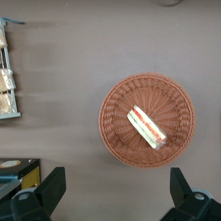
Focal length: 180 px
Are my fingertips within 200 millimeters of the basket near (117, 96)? no
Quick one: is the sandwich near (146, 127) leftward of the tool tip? no
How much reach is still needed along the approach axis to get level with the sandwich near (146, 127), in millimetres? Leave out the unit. 341
